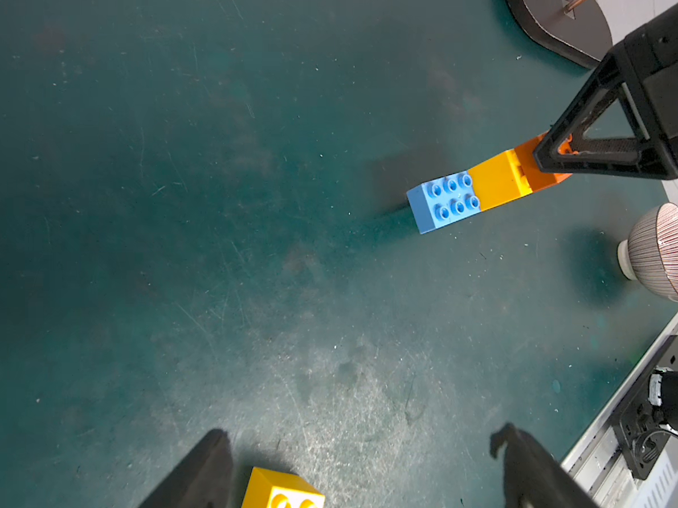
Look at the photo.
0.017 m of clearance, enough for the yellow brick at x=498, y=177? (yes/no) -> No.
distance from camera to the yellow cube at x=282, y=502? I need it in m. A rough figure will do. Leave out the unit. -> 0.19
